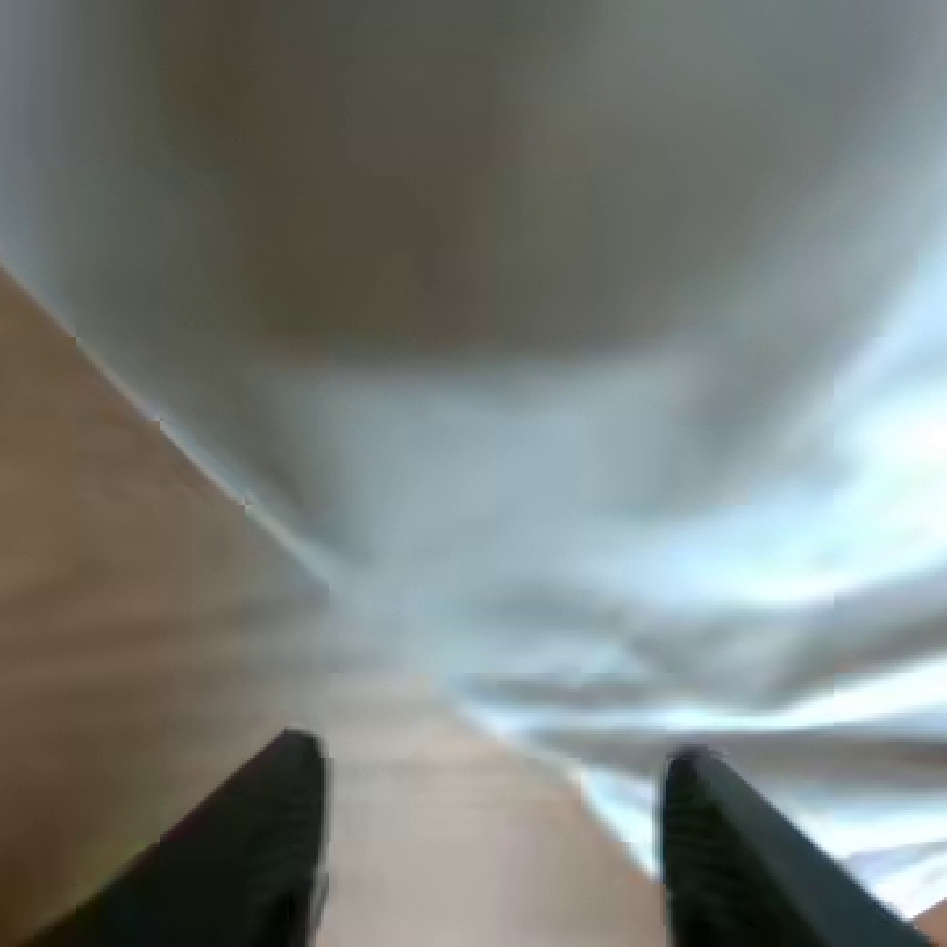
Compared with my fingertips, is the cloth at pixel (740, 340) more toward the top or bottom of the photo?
top

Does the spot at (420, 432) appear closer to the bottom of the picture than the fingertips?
no

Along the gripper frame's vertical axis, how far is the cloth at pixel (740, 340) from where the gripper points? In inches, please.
up 1.1 in

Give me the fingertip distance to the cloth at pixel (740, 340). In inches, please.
3.6 in

